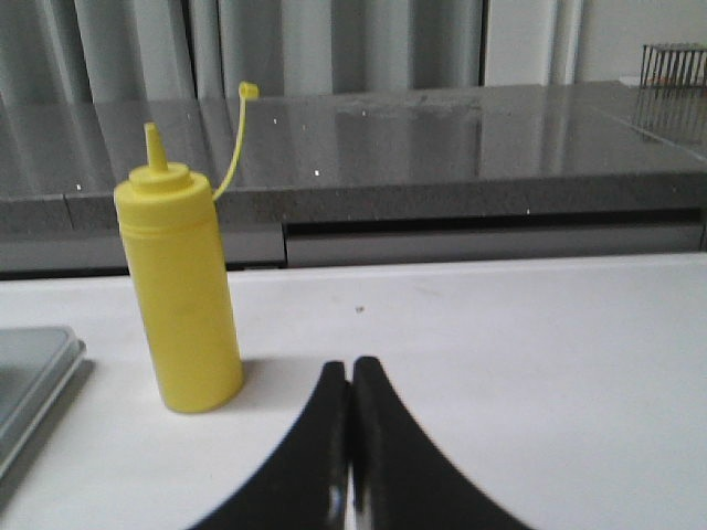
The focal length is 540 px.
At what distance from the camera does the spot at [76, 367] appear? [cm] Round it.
Depth: 47 centimetres.
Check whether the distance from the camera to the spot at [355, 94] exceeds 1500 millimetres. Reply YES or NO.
NO.
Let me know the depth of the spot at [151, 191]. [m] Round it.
Roughly 0.34 metres from the viewpoint.
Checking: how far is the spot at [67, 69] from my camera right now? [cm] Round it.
Maybe 111 centimetres.
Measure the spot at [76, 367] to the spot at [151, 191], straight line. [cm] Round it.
That's roughly 22 centimetres.
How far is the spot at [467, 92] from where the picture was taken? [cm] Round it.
The camera is 105 centimetres from the spot at [467, 92].
